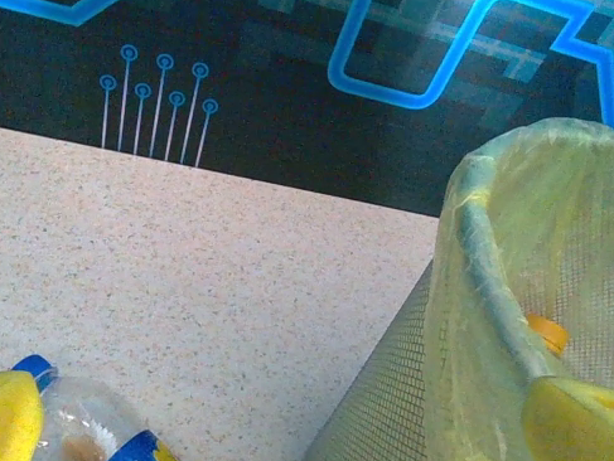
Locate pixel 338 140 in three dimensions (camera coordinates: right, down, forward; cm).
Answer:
(3.6, -10.6, 57.9)

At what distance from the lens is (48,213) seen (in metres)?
0.463

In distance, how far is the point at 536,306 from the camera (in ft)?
1.148

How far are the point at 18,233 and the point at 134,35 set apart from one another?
0.728ft

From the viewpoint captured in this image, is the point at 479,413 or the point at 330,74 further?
the point at 330,74

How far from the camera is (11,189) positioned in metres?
0.467

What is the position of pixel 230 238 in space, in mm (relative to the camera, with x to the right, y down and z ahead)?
(-82, 9, 521)

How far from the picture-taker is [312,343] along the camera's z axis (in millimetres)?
464

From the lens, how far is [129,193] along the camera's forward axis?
519 millimetres

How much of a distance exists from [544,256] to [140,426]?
28.1cm

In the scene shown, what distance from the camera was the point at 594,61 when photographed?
53.8cm

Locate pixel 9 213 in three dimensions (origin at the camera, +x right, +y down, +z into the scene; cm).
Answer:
(-28.4, -1.6, 44.7)

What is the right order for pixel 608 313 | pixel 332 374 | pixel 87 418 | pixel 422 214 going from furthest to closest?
pixel 422 214 > pixel 332 374 > pixel 608 313 > pixel 87 418

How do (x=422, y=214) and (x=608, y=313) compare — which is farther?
(x=422, y=214)

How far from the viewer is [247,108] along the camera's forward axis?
539 mm

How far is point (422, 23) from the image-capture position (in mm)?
493

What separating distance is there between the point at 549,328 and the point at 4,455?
32.9 centimetres

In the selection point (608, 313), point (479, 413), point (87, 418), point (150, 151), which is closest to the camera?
point (479, 413)

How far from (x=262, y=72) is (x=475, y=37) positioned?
221 mm

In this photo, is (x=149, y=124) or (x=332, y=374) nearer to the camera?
(x=332, y=374)

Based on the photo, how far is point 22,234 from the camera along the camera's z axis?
0.436 metres

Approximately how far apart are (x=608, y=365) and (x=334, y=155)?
350 millimetres

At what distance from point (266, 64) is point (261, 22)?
0.148 ft
